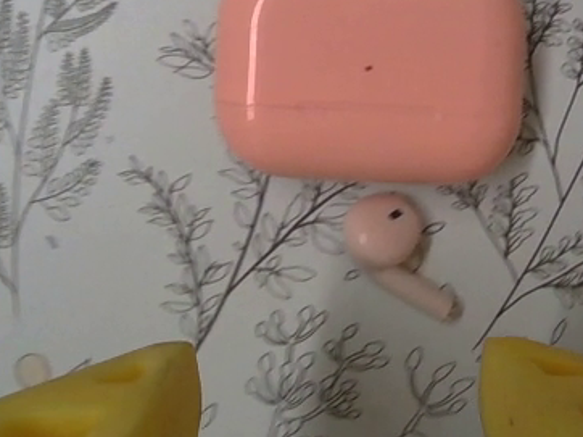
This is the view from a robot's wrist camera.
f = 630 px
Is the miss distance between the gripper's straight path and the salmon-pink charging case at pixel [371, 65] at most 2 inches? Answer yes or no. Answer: Yes
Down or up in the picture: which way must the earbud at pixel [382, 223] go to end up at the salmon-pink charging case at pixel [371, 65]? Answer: Up
